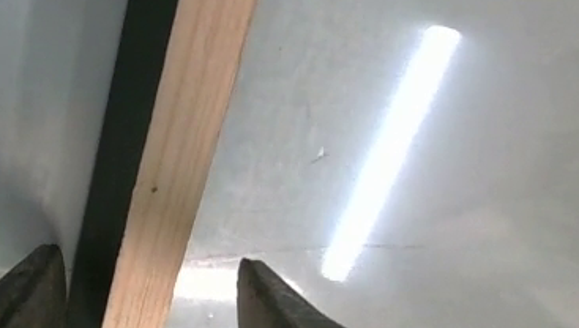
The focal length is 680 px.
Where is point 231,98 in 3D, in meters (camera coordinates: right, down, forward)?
(-0.013, -0.014, 0.149)

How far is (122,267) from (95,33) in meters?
0.050

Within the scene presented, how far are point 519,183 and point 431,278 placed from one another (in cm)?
3.9

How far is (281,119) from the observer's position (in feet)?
0.524

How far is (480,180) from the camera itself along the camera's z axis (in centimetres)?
21.2

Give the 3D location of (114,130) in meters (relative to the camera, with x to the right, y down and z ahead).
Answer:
(-0.035, -0.007, 0.133)

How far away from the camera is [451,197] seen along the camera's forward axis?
0.209m

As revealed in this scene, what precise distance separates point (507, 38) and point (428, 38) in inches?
1.04

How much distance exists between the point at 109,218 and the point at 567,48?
13.4cm

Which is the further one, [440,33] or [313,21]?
[440,33]

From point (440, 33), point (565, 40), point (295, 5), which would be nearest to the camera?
point (295, 5)

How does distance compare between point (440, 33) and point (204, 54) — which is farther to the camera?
point (440, 33)

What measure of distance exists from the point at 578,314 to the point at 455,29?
16.4 centimetres

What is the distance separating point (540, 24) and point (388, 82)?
0.153ft

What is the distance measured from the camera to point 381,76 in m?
0.170

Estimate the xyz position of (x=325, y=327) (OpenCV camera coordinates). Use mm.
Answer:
(5, 25, 105)

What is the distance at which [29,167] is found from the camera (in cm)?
13.0

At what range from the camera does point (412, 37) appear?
16.9 centimetres

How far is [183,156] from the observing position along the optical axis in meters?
0.136

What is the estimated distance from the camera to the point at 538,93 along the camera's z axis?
0.674 feet

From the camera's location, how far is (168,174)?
0.136 meters

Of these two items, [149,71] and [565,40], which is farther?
[565,40]

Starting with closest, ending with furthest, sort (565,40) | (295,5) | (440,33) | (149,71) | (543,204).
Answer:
(149,71) → (295,5) → (440,33) → (565,40) → (543,204)
